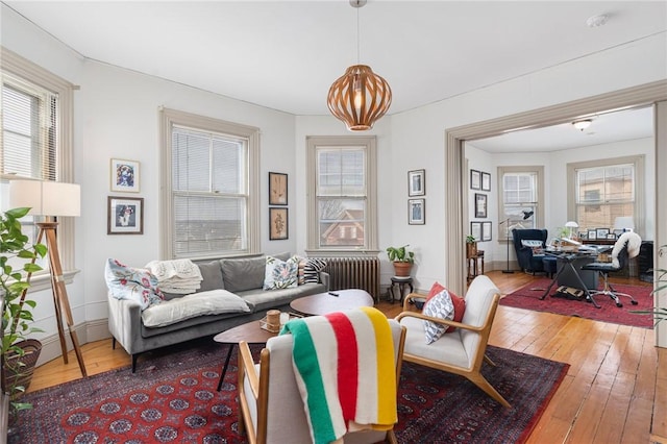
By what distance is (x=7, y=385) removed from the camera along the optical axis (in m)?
2.34

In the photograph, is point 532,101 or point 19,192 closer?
point 19,192

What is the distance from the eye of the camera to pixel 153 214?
395cm

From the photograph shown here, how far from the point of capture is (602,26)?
2980 mm

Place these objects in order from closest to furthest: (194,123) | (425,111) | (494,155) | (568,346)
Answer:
(568,346), (194,123), (425,111), (494,155)

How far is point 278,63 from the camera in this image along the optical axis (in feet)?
11.8

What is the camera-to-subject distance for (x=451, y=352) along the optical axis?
2344 mm

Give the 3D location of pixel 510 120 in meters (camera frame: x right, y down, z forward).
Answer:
(2.14, -1.23, 4.12)

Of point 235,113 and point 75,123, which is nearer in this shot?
point 75,123

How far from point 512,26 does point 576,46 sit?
905mm

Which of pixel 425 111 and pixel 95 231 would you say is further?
pixel 425 111

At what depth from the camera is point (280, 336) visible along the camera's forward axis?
4.63ft

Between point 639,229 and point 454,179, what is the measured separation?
16.2 feet

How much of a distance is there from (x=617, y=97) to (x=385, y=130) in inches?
112

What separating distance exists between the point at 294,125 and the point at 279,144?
0.43 m

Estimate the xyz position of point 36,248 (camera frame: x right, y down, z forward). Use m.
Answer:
(-1.93, 0.17, 2.20)

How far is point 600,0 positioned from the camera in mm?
2627

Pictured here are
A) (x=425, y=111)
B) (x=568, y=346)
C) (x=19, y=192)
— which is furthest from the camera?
(x=425, y=111)

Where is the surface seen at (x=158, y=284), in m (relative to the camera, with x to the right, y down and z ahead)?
(-1.76, 0.63, 3.43)

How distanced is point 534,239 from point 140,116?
303 inches

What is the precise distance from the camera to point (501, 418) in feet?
7.13

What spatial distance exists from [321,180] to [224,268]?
207 cm

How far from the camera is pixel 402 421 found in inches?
83.9
